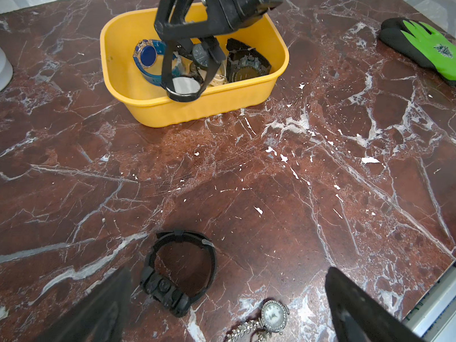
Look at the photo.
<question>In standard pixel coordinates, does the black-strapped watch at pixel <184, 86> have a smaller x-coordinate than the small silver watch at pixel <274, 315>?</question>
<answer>Yes</answer>
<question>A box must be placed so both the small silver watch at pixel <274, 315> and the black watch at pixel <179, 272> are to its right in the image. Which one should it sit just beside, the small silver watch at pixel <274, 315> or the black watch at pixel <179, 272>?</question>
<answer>The black watch</answer>
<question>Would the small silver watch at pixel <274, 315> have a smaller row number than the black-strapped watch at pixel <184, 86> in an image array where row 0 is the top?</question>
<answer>No</answer>
